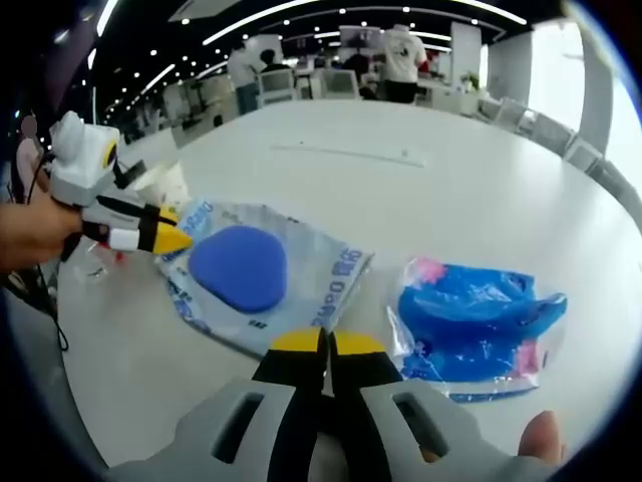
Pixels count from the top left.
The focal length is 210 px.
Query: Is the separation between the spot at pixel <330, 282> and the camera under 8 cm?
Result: no
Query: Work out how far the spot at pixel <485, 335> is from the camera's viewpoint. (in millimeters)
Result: 96 mm
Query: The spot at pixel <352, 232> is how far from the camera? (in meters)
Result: 0.200 m
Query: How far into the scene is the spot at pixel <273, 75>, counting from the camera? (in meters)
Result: 2.062 m
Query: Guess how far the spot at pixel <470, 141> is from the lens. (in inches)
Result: 15.5 in
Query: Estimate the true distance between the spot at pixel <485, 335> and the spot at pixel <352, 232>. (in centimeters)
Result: 14.5 cm
